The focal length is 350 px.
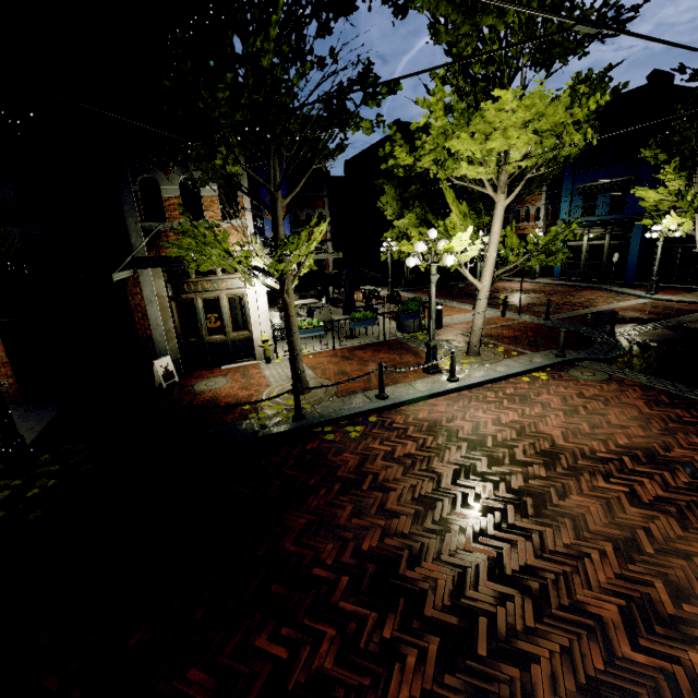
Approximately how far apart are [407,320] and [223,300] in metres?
6.31

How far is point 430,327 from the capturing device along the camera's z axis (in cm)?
911

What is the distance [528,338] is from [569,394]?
4329mm

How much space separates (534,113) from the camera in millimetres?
6465

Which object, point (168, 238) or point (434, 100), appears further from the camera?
point (168, 238)

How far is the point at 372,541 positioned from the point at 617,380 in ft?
25.6

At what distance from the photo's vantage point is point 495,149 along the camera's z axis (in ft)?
24.5

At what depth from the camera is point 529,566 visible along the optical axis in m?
3.96

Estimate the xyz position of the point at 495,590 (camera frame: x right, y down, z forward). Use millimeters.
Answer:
(1563, 2574, 3719)

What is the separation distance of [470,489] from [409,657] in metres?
2.52

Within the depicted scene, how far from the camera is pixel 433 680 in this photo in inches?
118

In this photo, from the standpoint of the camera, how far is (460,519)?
4.68 meters

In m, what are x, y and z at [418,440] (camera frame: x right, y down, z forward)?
(1.31, 1.72, 6.60)

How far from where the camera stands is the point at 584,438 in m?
6.30

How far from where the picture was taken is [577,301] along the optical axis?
1827 centimetres

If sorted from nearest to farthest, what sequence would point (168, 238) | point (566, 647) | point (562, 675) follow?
point (562, 675) → point (566, 647) → point (168, 238)

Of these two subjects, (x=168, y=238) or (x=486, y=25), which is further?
(x=168, y=238)

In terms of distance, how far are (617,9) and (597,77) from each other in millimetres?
2769

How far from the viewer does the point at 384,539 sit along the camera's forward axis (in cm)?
445

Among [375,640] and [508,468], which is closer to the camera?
[375,640]

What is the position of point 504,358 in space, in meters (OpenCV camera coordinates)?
(4.54, 0.27, 10.19)

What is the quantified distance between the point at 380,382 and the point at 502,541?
419cm

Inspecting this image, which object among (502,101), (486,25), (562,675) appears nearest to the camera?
(562,675)
